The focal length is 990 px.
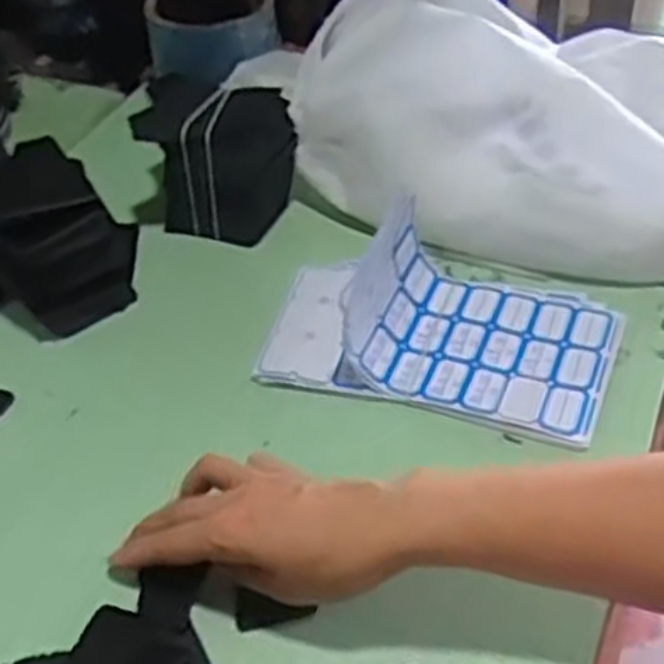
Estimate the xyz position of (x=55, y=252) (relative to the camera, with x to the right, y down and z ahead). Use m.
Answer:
(-0.177, -0.051, 0.631)

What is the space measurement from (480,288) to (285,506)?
268 mm

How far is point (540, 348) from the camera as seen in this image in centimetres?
63.2

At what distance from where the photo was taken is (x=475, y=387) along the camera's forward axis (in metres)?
0.611

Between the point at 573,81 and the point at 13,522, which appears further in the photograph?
the point at 573,81

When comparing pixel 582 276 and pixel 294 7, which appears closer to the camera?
pixel 582 276

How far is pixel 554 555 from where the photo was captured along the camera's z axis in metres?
0.429

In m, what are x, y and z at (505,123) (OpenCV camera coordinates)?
(0.117, -0.141, 0.667)

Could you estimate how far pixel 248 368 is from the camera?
0.633 meters

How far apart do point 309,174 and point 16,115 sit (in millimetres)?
310

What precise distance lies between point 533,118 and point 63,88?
0.473 metres

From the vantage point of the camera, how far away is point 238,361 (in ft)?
2.099

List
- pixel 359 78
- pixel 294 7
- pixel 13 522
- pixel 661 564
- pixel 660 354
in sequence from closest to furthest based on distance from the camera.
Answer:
pixel 661 564 < pixel 13 522 < pixel 660 354 < pixel 359 78 < pixel 294 7

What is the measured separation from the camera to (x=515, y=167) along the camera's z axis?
0.687 metres

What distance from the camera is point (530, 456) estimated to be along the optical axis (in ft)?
1.917

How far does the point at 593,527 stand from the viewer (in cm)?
42.4

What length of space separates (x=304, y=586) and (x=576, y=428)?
0.681 ft

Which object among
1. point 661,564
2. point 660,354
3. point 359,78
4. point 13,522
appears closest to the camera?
point 661,564

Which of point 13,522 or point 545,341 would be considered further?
point 545,341

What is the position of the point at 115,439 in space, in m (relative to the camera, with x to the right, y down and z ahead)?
(-0.134, 0.067, 0.609)

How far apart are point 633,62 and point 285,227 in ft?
0.971

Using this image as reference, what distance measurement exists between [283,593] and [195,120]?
35.2 cm

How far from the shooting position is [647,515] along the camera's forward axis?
0.422 metres
